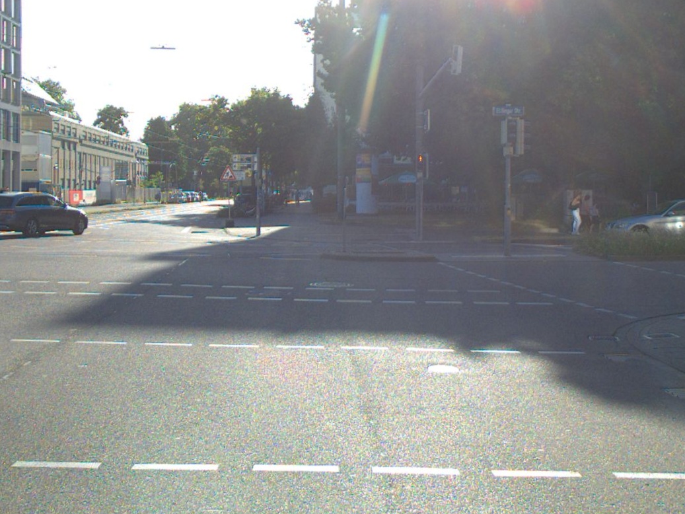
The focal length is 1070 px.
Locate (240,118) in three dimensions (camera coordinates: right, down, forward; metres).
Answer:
(-7.30, -9.45, 75.94)

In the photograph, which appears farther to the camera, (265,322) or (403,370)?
(265,322)

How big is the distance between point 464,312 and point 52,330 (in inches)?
227

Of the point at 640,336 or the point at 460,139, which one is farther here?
the point at 460,139

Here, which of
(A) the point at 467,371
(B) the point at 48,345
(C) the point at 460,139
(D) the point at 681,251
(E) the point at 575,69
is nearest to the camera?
(A) the point at 467,371

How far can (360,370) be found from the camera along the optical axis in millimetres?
9905

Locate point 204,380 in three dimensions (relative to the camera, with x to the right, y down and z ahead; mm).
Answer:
(-1186, 1004, 9206)

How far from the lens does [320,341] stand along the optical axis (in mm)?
11824

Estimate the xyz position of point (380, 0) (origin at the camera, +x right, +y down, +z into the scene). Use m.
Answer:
(1.73, -11.14, 48.06)

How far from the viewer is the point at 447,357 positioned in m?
10.8

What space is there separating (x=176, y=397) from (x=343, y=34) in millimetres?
40107

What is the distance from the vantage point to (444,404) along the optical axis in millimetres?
8364

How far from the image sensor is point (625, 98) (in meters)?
41.9

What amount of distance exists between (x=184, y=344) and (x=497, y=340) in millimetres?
3541

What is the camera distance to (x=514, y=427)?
7512mm

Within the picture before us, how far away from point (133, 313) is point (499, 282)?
782 cm

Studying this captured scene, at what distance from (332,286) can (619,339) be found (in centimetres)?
699

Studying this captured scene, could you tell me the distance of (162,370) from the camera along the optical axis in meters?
9.63

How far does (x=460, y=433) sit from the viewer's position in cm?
734

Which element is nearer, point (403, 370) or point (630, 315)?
point (403, 370)

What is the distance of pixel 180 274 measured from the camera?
20.1 metres

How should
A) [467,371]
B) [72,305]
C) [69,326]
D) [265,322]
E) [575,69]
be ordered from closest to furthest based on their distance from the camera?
1. [467,371]
2. [69,326]
3. [265,322]
4. [72,305]
5. [575,69]

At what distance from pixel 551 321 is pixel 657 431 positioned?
6739 mm
